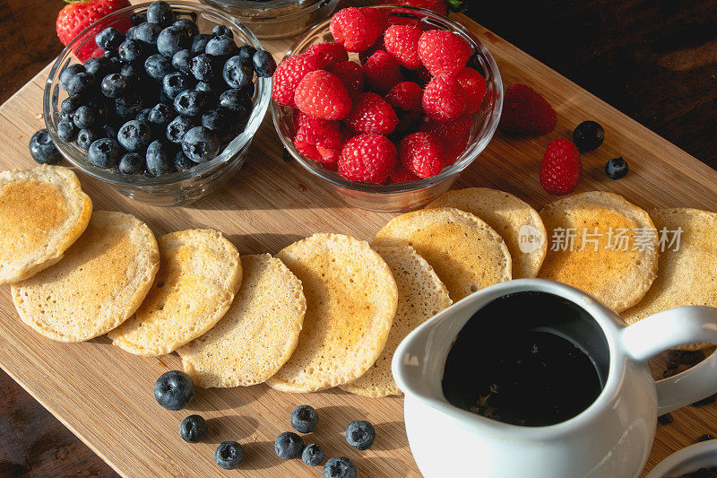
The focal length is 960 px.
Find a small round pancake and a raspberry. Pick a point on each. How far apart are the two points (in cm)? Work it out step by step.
Small round pancake: pixel (338, 311), depth ≈ 37.1 cm
Raspberry: pixel (367, 159), depth ≈ 34.5 cm
Offset across the image ≈ 5.8 cm
Depth offset = 37.1 − 34.5 = 2.6 cm
Distance = √(offset across the image² + depth offset²) = √(5.8² + 2.6²) = 6.4 cm
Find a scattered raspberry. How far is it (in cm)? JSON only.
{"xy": [526, 112], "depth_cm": 39.7}
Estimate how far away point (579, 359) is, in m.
0.30
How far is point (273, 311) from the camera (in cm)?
36.9
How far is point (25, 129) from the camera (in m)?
0.41
